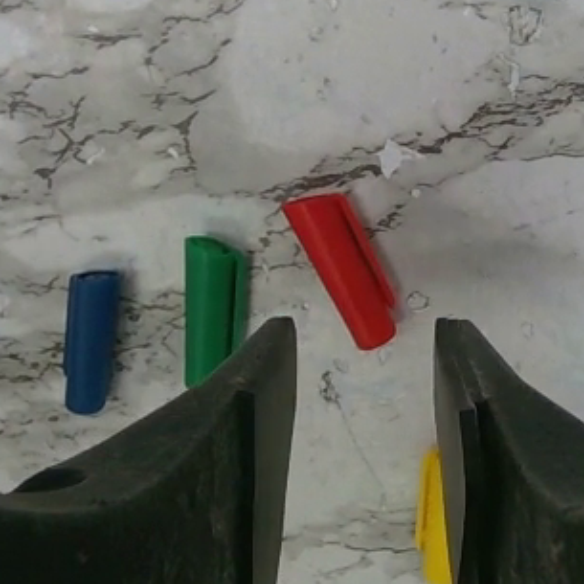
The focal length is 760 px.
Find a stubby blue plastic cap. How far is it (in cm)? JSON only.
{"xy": [96, 288], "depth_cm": 19.4}
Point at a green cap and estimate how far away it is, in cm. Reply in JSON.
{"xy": [215, 269], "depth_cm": 18.7}
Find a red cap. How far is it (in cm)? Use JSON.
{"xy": [334, 240], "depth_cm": 18.0}
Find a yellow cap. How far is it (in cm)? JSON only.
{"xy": [427, 546], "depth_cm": 20.5}
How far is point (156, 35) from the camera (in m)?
0.182
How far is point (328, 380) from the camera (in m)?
0.203
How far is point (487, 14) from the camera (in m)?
0.170
